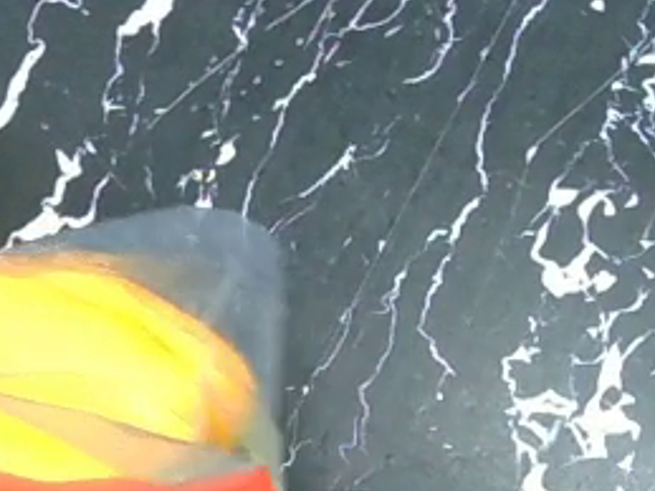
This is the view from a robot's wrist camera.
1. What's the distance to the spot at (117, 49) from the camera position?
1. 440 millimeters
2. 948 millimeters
1
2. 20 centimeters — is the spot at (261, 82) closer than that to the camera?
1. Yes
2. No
2
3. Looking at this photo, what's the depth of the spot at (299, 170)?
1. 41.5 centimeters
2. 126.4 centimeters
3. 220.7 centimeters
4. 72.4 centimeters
1
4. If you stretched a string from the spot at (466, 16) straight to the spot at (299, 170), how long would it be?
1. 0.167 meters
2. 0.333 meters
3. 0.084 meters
3
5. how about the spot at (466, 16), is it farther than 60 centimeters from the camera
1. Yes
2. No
2
